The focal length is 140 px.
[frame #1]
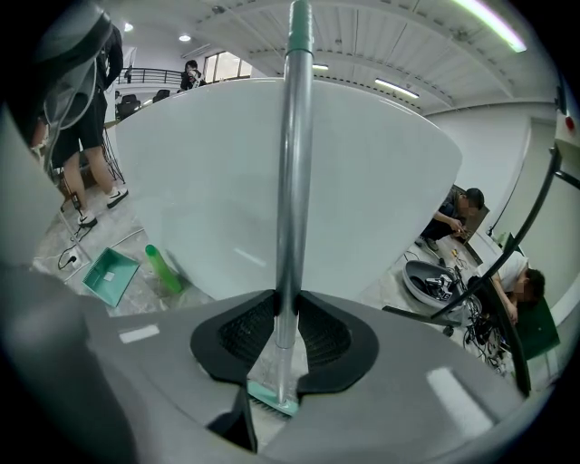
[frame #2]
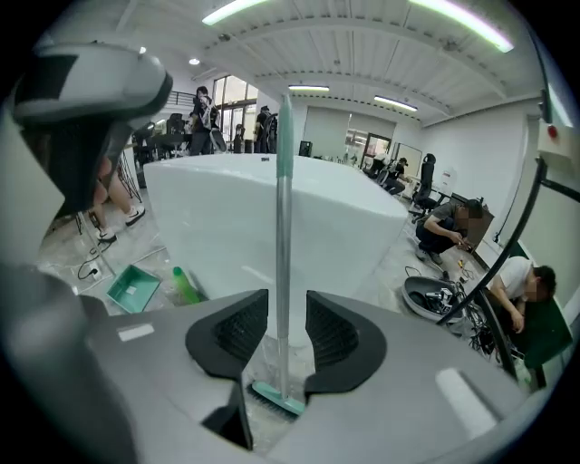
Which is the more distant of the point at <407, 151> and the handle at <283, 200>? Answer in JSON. {"answer": "point at <407, 151>"}
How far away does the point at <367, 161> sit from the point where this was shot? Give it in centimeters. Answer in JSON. {"answer_cm": 427.1}
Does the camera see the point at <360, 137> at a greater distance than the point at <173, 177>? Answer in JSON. {"answer": true}
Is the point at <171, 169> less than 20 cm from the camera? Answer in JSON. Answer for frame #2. {"answer": false}
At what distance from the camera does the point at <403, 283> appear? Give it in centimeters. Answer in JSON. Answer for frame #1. {"answer_cm": 62.0}
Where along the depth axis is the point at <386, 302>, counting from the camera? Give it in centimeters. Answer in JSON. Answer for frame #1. {"answer_cm": 52.3}
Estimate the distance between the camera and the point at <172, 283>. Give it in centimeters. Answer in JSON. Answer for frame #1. {"answer_cm": 38.2}
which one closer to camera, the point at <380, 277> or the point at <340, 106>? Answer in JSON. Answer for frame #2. {"answer": "point at <380, 277>"}
